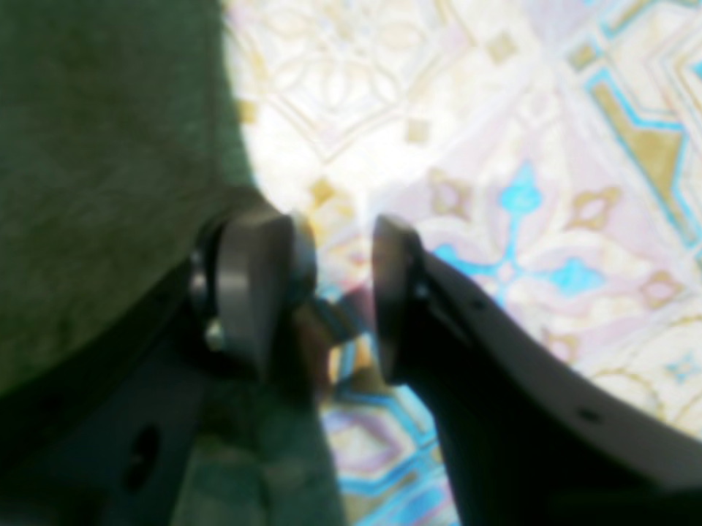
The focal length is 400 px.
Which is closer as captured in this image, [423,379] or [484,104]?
[423,379]

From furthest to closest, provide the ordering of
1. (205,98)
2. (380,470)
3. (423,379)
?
1. (380,470)
2. (205,98)
3. (423,379)

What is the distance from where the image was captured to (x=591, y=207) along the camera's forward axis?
0.427 ft

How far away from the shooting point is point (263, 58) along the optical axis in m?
0.118

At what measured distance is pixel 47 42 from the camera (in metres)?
0.113

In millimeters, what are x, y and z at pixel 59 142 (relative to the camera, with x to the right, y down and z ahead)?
(-91, -38, 117)

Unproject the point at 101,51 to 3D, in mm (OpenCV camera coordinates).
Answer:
(-76, -64, 114)

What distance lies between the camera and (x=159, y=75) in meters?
0.116

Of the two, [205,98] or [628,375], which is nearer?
[205,98]

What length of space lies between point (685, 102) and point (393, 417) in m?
0.132

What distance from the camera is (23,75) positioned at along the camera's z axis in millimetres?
114

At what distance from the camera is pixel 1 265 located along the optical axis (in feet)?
0.397

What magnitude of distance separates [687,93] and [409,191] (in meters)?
0.087

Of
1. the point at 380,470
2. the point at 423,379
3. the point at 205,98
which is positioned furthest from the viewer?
the point at 380,470

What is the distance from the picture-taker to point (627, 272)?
0.439 feet

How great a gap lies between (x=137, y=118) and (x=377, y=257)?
0.085 meters

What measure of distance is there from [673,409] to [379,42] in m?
0.152

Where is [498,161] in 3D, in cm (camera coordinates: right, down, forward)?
(4.4, -3.1, 12.6)

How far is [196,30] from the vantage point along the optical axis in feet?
0.378

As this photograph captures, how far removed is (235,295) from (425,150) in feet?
0.247

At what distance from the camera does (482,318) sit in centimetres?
7.6

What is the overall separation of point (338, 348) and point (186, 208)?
6.6 cm
